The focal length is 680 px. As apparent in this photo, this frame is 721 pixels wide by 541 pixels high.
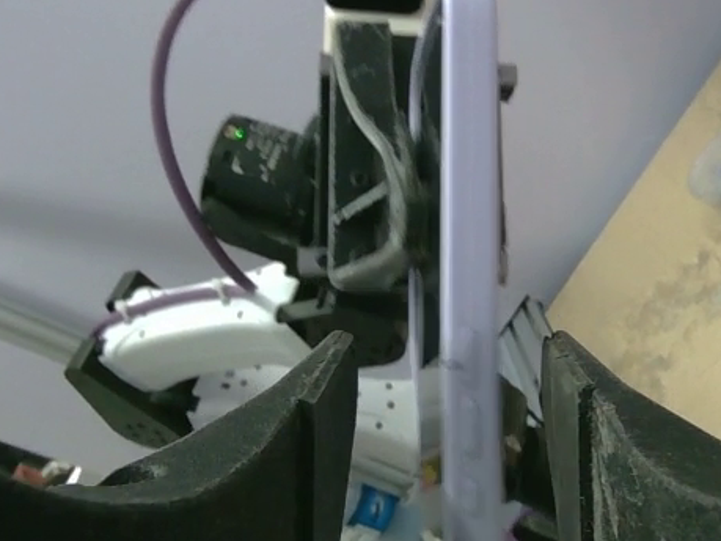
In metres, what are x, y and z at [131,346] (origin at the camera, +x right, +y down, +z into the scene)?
(-0.154, 0.052, 0.492)

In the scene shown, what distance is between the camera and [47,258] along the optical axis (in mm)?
799

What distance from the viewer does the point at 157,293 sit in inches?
19.88

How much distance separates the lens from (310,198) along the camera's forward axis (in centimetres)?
32.9

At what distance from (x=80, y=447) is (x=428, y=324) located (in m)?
1.033

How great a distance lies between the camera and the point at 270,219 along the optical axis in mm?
335

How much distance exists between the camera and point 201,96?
0.717 metres

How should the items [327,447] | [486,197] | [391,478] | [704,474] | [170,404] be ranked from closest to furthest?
[704,474]
[327,447]
[486,197]
[170,404]
[391,478]

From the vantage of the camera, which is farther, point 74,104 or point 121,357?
point 74,104

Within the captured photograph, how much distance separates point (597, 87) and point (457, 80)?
2.062 feet

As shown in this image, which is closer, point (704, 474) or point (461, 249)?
point (704, 474)

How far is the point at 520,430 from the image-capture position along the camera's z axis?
0.517m

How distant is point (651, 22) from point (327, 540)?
0.708 m

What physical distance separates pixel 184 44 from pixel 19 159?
0.214m

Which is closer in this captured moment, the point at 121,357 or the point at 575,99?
the point at 121,357

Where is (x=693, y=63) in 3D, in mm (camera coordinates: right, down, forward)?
(356, -222, 688)

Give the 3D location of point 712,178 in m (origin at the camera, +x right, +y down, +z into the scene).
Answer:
(0.272, -0.071, 0.495)

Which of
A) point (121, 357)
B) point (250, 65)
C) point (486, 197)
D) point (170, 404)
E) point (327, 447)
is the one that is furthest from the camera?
point (250, 65)

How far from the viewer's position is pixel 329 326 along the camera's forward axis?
1.262 ft

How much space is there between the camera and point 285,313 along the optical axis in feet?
1.339

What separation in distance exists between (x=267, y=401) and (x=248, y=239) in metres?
0.256

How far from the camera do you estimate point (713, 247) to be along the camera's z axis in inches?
21.34

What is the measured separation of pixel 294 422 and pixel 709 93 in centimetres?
68.9
